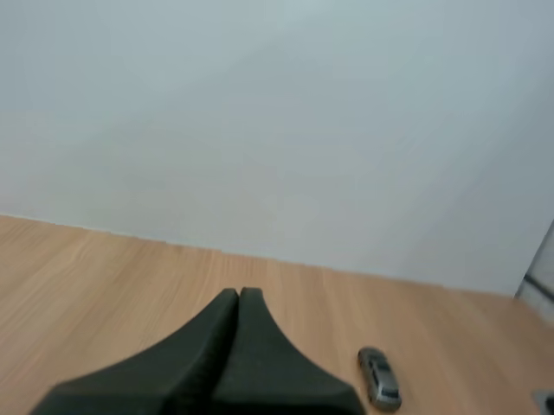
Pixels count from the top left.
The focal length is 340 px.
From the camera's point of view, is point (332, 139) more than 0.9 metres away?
No.
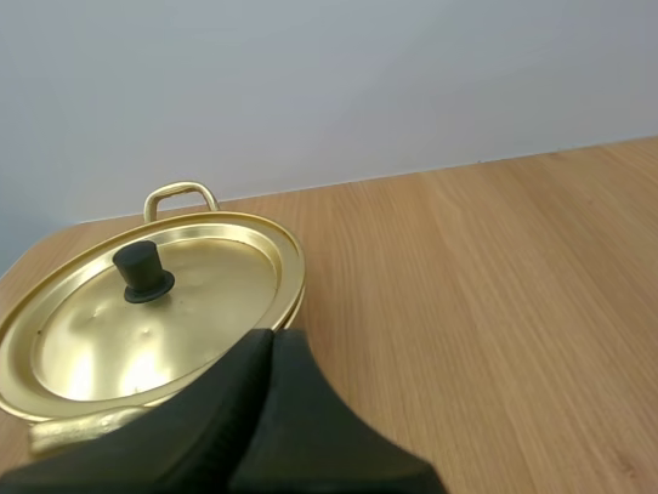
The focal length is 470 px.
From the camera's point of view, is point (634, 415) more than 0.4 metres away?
No.
